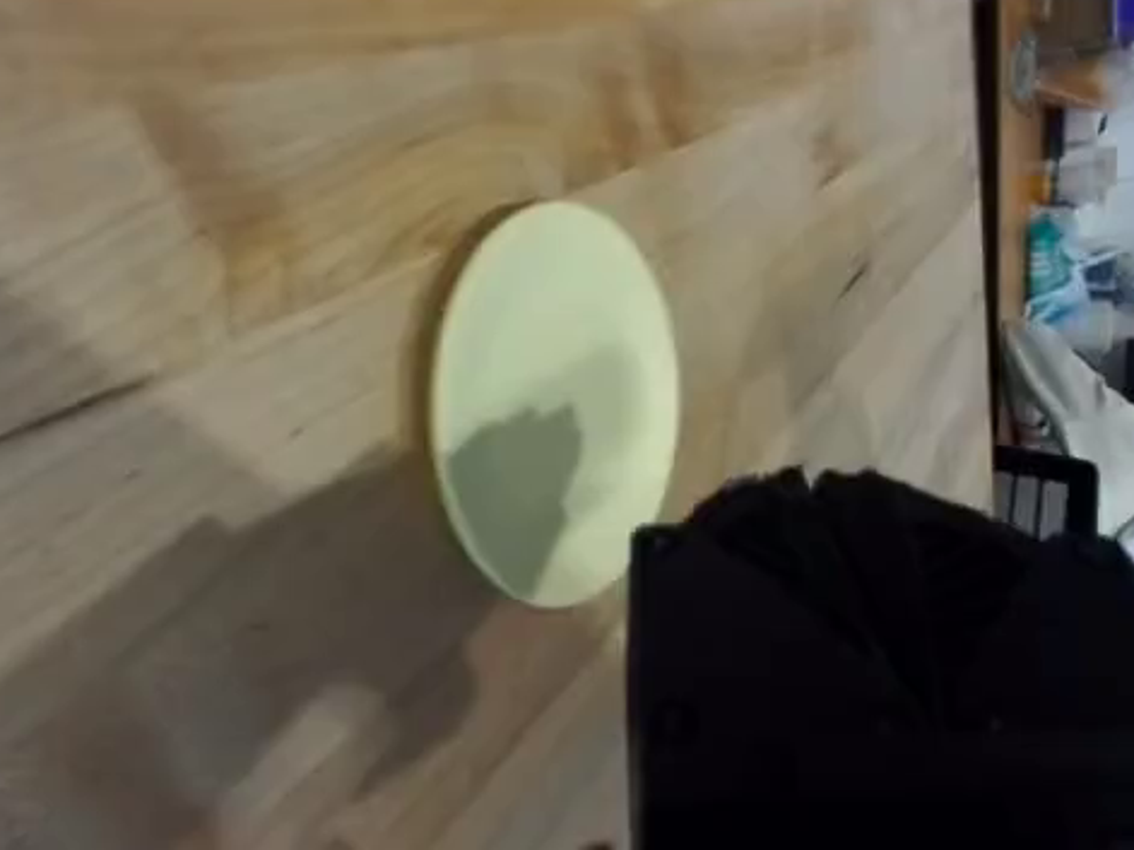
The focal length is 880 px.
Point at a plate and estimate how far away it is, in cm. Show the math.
Location: (557, 393)
Opposite edges: (554, 201), (554, 608)
Size in the image = 608 - 201 = 407 px
Actual size: about 11.3 cm
Depth = focal length * actual size / size in the image = 880 * 11.3 / 407 = 24.4 cm
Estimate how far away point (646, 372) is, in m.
0.284
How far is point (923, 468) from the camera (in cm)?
61.8
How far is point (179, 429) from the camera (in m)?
0.160
